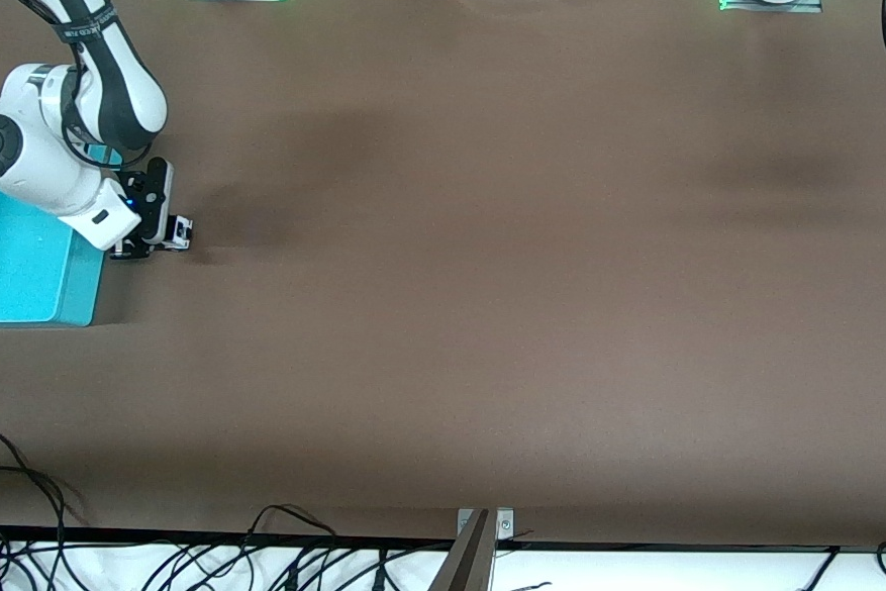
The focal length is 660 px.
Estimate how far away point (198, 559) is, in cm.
94.4
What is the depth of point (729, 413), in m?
1.01
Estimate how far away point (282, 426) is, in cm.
100.0
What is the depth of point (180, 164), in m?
1.14
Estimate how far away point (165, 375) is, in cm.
102.6
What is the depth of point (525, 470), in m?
0.98
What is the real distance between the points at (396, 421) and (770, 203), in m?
0.71
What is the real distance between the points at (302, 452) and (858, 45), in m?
1.19
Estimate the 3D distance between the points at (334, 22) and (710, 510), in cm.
104.1
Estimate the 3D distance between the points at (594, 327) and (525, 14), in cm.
58.8
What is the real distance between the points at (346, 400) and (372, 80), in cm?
56.4
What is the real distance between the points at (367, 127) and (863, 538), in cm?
100.7
